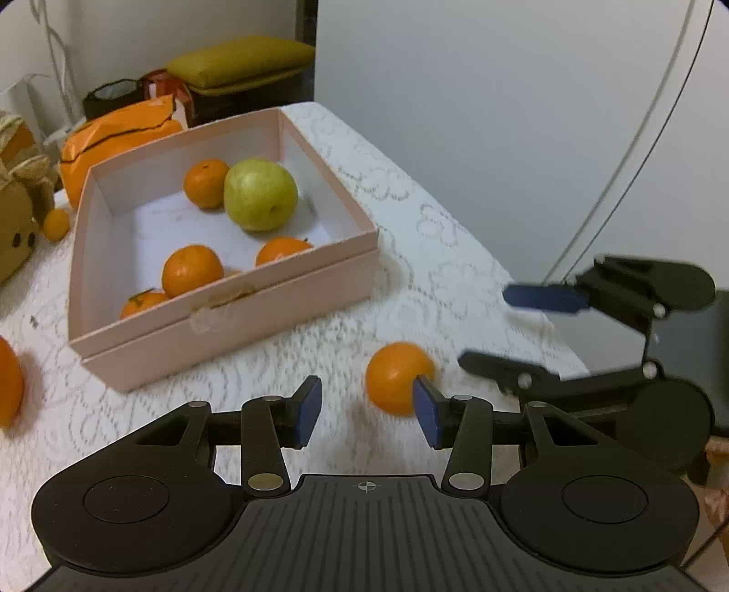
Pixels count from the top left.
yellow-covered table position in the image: No yellow-covered table in this image
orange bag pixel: x=119, y=136
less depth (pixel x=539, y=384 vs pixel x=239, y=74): Pixel x=539, y=384
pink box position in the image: x=237, y=300
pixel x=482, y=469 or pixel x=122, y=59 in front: Pixel x=482, y=469
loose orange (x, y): x=397, y=376
